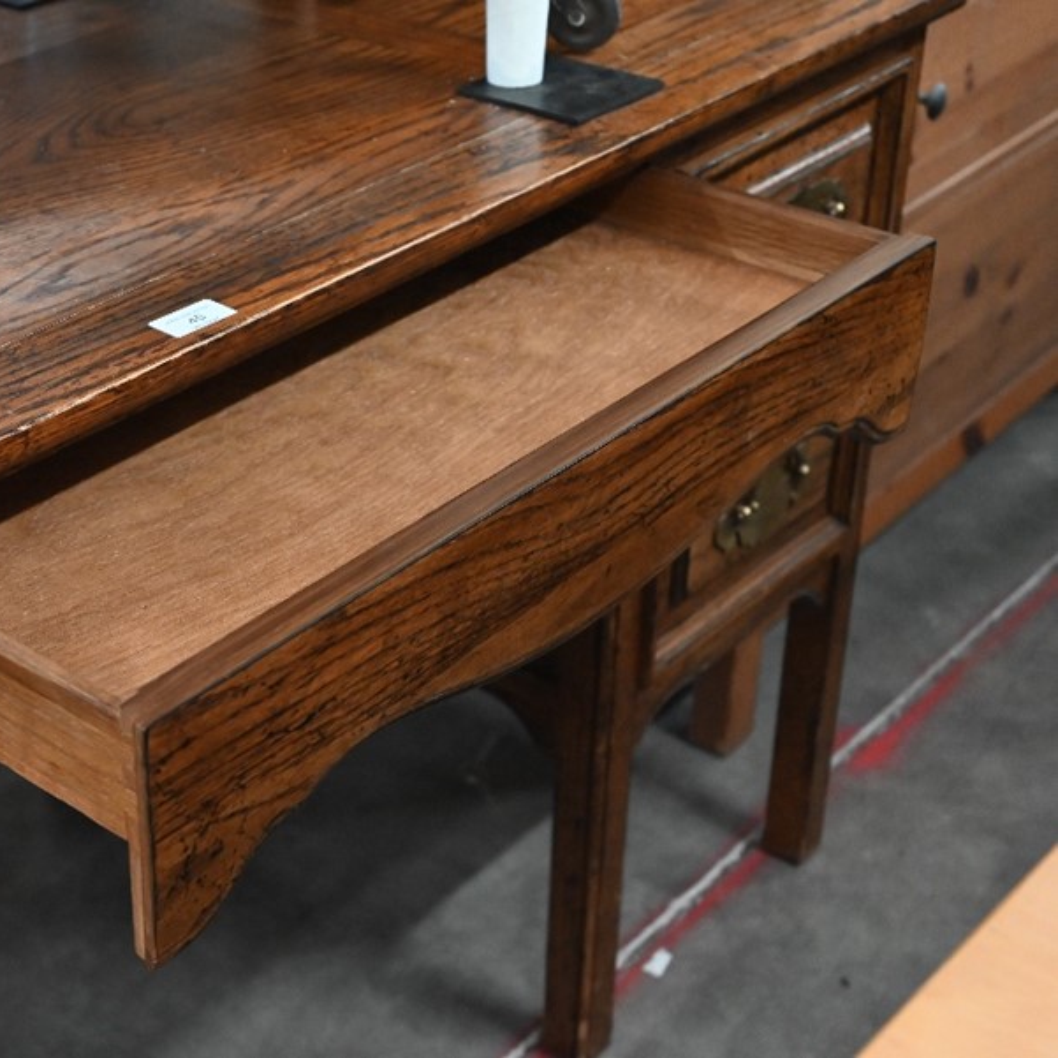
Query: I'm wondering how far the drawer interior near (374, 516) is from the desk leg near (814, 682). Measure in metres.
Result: Close to 0.7 m.
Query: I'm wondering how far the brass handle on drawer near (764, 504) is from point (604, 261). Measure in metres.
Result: Close to 0.3 m.
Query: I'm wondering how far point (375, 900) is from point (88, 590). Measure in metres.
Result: Close to 0.8 m.
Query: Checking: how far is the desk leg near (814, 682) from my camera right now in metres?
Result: Close to 2.4 m.
